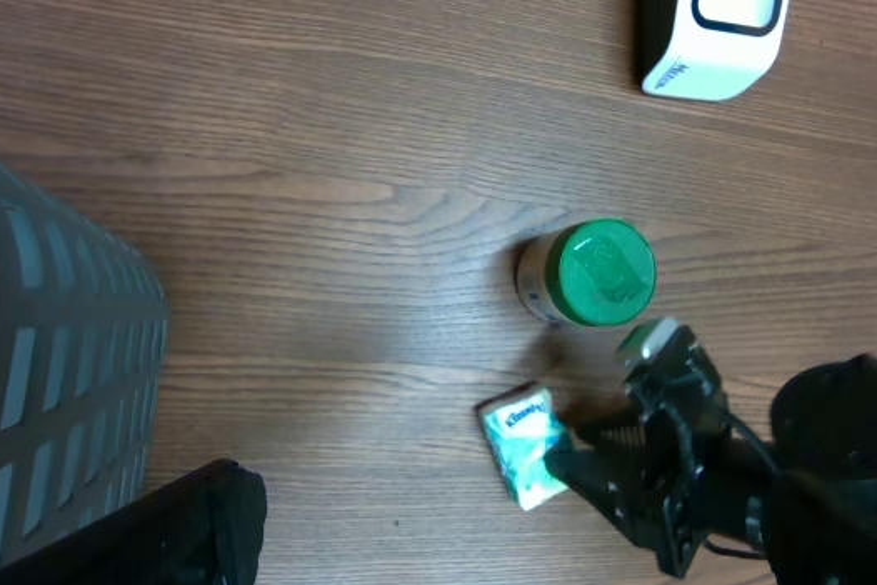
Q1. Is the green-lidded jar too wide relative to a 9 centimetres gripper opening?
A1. no

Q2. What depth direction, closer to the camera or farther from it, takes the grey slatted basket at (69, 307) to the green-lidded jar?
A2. farther

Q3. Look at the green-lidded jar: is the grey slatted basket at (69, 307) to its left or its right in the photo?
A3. left

